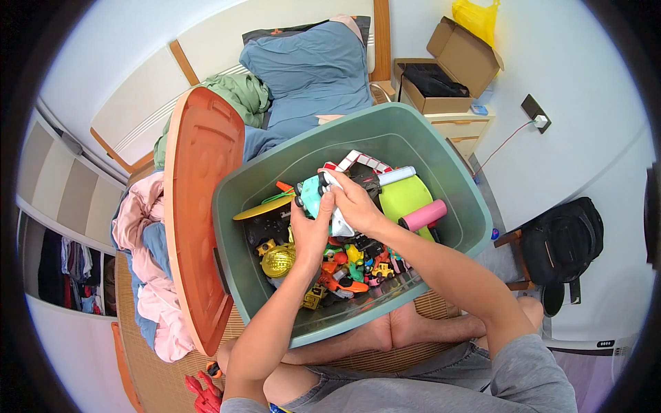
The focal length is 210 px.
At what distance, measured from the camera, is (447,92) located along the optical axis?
659 millimetres

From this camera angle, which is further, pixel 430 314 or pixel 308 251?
pixel 430 314

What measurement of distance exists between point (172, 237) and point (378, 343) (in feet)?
1.734

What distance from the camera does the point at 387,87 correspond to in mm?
801

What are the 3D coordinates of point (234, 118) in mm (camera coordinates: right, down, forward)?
(-265, -247, 451)

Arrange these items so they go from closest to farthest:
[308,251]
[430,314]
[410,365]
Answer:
[308,251] → [410,365] → [430,314]

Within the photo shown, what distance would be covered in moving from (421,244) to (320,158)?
1.118 ft

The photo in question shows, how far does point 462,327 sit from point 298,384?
0.442 metres

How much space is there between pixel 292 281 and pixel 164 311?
2.152 feet

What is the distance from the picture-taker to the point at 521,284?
581 millimetres

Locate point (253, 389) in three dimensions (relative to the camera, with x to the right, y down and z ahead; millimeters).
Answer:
(-130, 265, 221)

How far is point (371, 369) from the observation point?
476 mm

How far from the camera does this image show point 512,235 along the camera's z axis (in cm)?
66.5

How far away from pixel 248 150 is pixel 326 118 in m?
0.274

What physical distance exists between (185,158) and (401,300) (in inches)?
16.21

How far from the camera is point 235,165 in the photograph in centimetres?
52.6

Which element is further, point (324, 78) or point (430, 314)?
point (324, 78)

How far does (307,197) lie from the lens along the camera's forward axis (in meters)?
0.334

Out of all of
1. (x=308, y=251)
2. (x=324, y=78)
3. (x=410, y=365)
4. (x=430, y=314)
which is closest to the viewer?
(x=308, y=251)

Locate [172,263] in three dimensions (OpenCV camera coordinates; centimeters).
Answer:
(-23.9, 6.9, 23.0)

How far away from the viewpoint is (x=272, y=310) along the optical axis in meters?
0.289

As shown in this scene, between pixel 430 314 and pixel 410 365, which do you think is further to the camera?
pixel 430 314

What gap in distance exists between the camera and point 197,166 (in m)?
0.304
